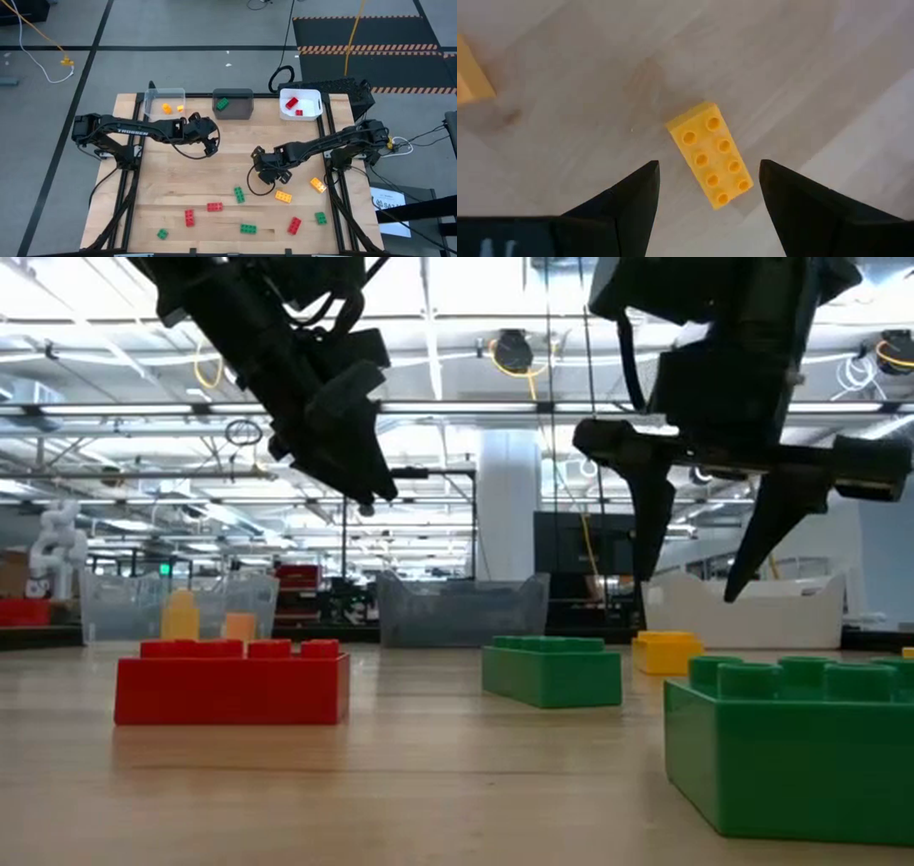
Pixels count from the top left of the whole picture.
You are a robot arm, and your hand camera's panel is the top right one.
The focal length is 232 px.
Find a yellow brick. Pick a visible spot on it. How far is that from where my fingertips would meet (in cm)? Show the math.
Where the fingertips would meet: at (707, 169), depth: about 10.9 cm
Yellow brick: at (711, 154), depth: about 13.7 cm
Forward = object depth - fingertip depth = 13.7 - 10.9 = 2.8 cm
Right of the fingertips: about 0.5 cm
Down from the fingertips: about -0.4 cm
Distance = sqrt(forward^2 + right^2 + down^2) = sqrt(2.8^2 + 0.5^2 + (-0.4)^2) = 2.9 cm
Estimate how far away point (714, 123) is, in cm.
13.3
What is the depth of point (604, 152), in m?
0.141
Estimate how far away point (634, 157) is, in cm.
14.7
